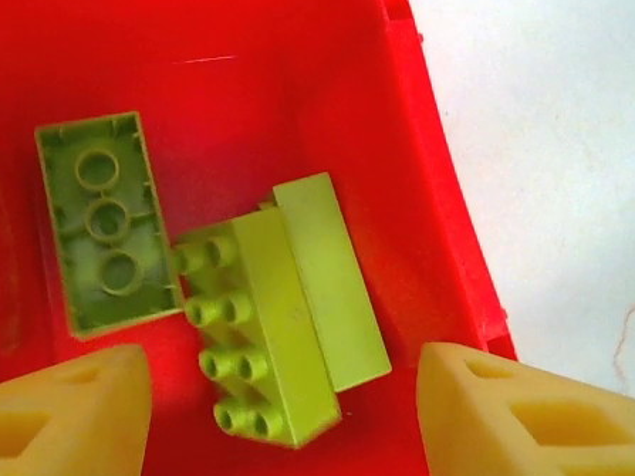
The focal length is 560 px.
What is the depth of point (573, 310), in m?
0.224
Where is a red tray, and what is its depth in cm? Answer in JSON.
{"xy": [252, 24], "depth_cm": 18.9}
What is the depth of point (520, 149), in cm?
23.6
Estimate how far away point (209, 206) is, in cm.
19.6
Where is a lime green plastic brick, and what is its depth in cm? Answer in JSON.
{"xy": [104, 205], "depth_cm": 16.6}
